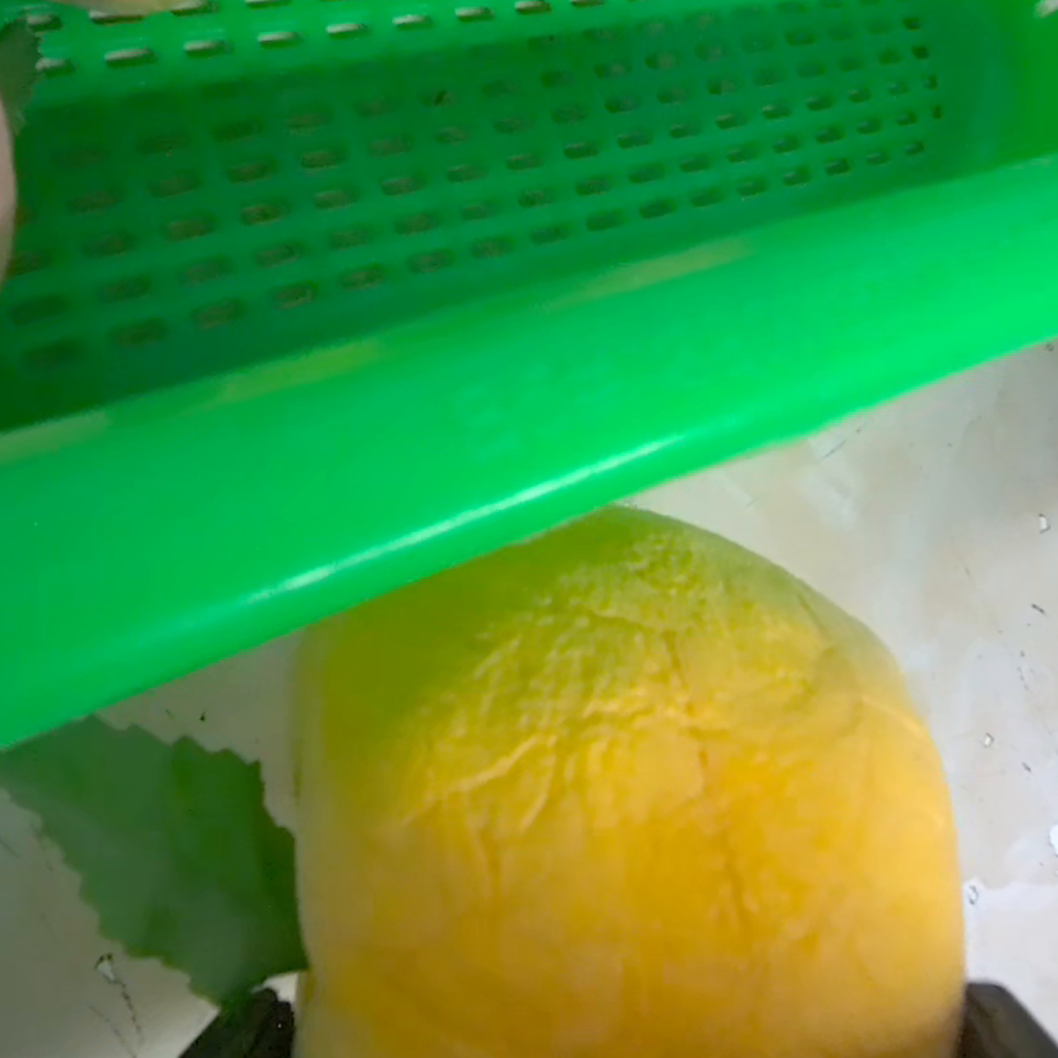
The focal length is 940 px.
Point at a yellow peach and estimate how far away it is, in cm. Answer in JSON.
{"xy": [620, 813], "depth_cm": 7.0}
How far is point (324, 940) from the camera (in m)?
0.073
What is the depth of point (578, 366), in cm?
6.4
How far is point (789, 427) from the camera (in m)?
0.071
